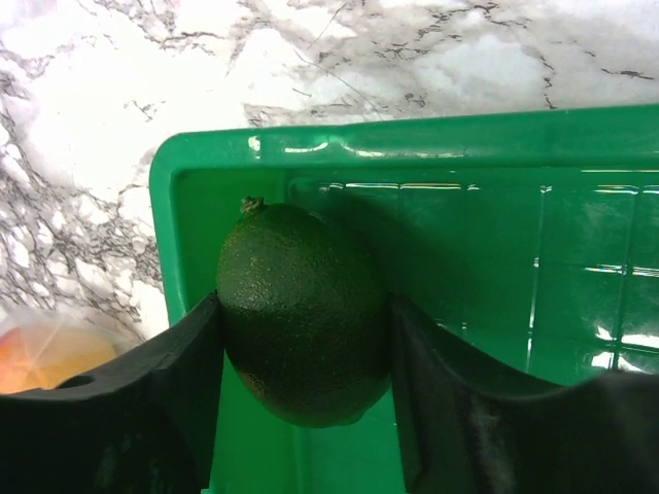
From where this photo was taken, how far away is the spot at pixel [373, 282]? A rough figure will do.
Roughly 0.13 m.

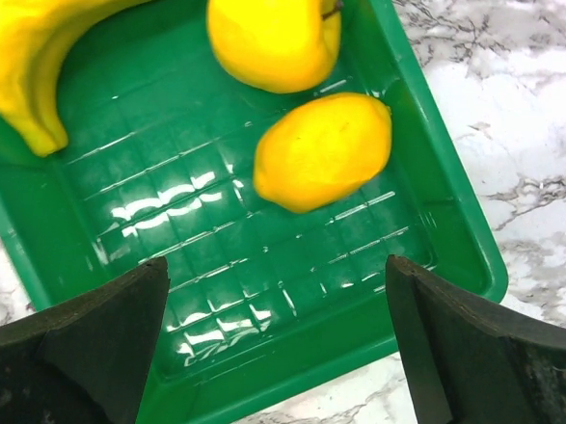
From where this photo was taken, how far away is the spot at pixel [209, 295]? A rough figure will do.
Roughly 0.27 m.

